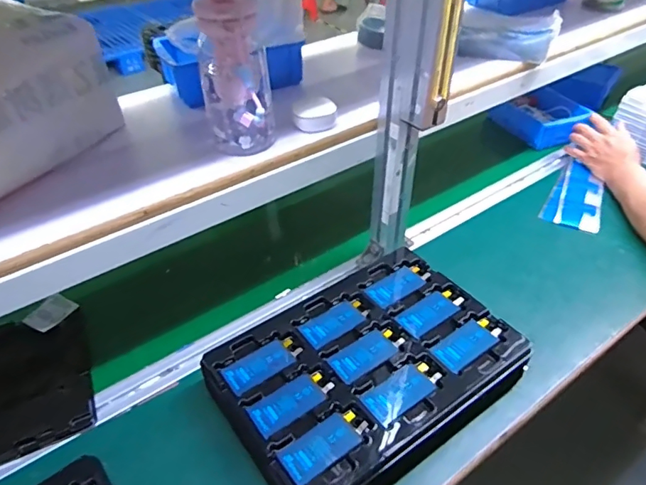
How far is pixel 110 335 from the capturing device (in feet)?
2.926

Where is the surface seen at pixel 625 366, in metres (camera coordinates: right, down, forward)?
(0.721, 0.296, 1.148)

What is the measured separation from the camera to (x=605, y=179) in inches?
35.57

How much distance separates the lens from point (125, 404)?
0.589m

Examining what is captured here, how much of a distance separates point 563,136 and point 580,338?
1.558 ft

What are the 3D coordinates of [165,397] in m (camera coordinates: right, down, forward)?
(-0.194, 0.192, 0.594)

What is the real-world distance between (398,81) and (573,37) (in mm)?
473

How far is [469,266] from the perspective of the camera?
0.781m

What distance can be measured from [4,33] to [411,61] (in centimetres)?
44.1

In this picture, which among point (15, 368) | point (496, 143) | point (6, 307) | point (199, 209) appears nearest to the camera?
point (6, 307)

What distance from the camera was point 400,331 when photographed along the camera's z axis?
603 millimetres

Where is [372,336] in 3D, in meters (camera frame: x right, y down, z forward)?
(0.061, 0.117, 0.601)

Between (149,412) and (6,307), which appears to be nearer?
(6,307)

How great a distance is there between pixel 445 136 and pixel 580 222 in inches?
16.41

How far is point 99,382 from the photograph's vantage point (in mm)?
626

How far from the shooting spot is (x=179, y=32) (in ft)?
2.296

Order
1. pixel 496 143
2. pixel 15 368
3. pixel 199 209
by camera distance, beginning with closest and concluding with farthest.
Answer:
pixel 199 209
pixel 15 368
pixel 496 143

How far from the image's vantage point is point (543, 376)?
0.615 m

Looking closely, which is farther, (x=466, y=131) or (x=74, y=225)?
(x=466, y=131)

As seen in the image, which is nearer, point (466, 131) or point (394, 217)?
point (394, 217)

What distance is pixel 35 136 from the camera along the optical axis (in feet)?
1.739

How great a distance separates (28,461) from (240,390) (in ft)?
0.804

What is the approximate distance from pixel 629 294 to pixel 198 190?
24.40 inches
